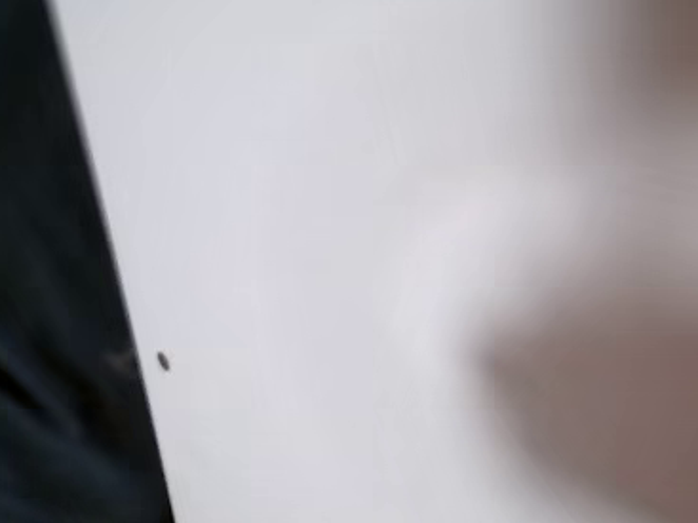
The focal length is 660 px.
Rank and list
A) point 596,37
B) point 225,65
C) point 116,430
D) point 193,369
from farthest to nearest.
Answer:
1. point 116,430
2. point 193,369
3. point 225,65
4. point 596,37

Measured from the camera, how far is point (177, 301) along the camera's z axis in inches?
7.95

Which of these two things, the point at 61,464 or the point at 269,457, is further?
the point at 61,464

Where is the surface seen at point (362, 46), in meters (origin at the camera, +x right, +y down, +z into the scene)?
(0.002, -0.040, 0.123)

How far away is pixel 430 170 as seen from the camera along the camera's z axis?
0.402ft

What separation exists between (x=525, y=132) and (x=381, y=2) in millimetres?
35

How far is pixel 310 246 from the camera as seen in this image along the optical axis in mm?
153

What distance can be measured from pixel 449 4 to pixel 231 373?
0.416 feet

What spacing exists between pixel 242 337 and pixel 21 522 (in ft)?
1.081

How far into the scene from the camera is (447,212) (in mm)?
123

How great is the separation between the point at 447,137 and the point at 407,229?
0.071ft

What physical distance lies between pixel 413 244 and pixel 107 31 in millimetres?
104

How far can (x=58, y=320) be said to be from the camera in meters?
0.338

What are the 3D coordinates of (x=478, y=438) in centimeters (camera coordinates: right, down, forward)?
(2.7, 3.7, 13.9)

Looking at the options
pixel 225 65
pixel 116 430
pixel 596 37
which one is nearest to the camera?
pixel 596 37

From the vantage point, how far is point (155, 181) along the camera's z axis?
0.186 meters

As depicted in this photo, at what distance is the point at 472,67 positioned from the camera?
11.0 cm

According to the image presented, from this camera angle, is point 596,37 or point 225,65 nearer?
point 596,37

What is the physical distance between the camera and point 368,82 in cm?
12.5

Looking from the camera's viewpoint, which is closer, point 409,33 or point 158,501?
point 409,33

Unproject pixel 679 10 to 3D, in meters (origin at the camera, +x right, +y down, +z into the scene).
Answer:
(0.044, -0.033, 0.087)

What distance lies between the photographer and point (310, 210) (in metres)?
0.148

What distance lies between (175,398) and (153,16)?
0.410 ft
